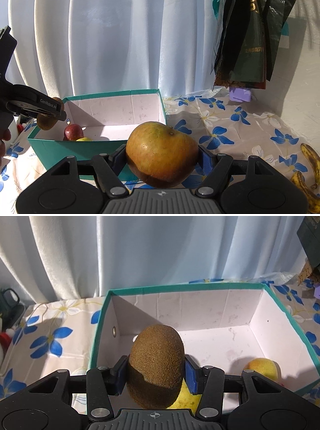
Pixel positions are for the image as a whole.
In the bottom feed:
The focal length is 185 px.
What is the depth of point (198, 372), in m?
0.104
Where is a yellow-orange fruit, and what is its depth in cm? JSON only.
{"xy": [263, 368], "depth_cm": 22.9}
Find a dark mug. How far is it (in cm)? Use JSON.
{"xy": [4, 300], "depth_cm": 37.9}
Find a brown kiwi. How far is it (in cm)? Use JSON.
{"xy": [156, 364], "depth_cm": 12.1}
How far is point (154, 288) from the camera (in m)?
0.292
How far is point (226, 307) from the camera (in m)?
0.330
